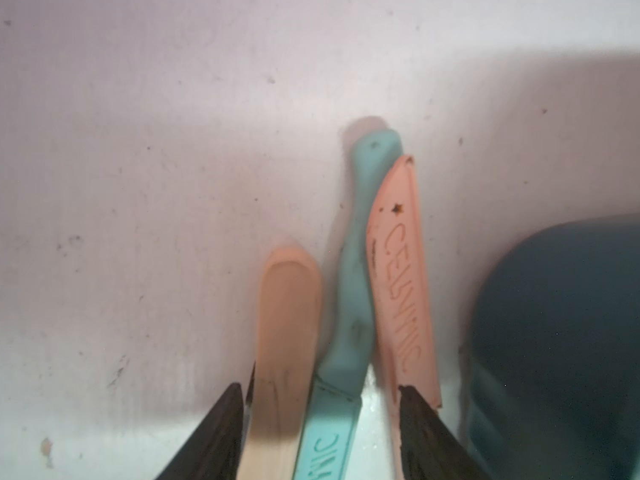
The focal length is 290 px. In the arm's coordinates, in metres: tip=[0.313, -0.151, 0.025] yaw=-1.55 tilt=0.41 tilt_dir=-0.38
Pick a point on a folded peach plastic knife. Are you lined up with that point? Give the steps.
Folded peach plastic knife: pixel (288, 325)
Where the gripper would land: (314, 390)
Gap right in the picture ≈ -0.010 m
Gap up in the picture ≈ 0.023 m
Picture right, in the arm's axes = (cos(yaw), sin(yaw)) = (cos(-1.55), sin(-1.55)) = (0.021, -1.000)
Picture up, in the arm's axes = (-sin(yaw), cos(yaw)) = (1.000, 0.021)
Move = gap right * picture right + gap up * picture up = -0.010 * (0.021, -1.000) + 0.023 * (1.000, 0.021) = (0.023, 0.010) m
New position = tip + move = (0.313, -0.151) + (0.023, 0.010) = (0.336, -0.141) m
Distance to move = sqrt(0.023^2 + 0.010^2) = 0.025 m
Lined up (within 0.02 m)? 0.025 >= 0.02, so no
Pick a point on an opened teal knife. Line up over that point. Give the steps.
Opened teal knife: pixel (354, 298)
Where the gripper would land: (314, 390)
Gap right in the picture ≈ 0.014 m
Gap up in the picture ≈ 0.032 m
Picture right, in the arm's axes = (cos(yaw), sin(yaw)) = (cos(-1.55), sin(-1.55)) = (0.021, -1.000)
Picture up, in the arm's axes = (-sin(yaw), cos(yaw)) = (1.000, 0.021)
Move = gap right * picture right + gap up * picture up = 0.014 * (0.021, -1.000) + 0.032 * (1.000, 0.021) = (0.032, -0.013) m
New position = tip + move = (0.313, -0.151) + (0.032, -0.013) = (0.345, -0.164) m
Distance to move = sqrt(0.032^2 + (-0.013)^2) = 0.035 m
Lined up already (within 0.02 m)? 0.035 >= 0.02, so no
